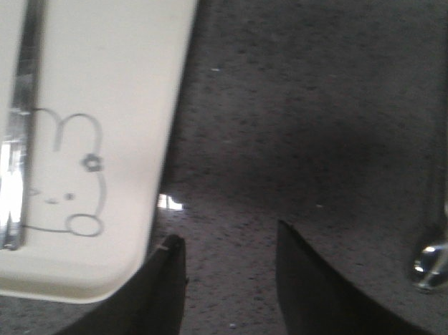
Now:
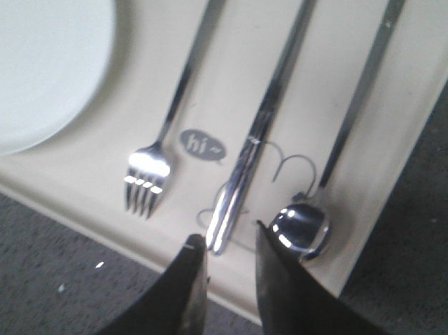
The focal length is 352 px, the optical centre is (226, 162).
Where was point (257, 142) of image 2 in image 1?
[25, 113]
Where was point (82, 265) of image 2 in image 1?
out of view
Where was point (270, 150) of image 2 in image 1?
[43, 117]
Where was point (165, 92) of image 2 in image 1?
out of view
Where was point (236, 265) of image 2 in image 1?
[46, 251]
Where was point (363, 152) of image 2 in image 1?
[143, 95]
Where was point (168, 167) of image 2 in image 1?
out of view
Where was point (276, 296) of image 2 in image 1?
on the gripper
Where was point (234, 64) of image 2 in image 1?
out of view
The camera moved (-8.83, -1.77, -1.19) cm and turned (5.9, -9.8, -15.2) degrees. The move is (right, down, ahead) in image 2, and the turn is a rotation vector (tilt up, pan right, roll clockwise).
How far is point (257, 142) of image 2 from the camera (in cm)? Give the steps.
Same point in image 1: (25, 113)
Lens distortion: small
Without the rotation = (25, 113) rotated by (-5.9, 9.8, 15.2) degrees = (113, 113)
Parallax in x = 113 - 257 = -144 px
Pixels from centre = 113 - 226 = -113 px
Depth = (focal length * move right - pixels from centre * move ahead) / parallax = (352 * (-8.83) - (-113) * (-1.19)) / (-144) = (-3108.16 - 134.47) / (-144) = -3242.63 / (-144) = 22.5 cm
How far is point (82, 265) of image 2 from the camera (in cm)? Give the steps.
Same point in image 1: out of view, so can't triangulate
Estimated depth ~ 24.3 cm
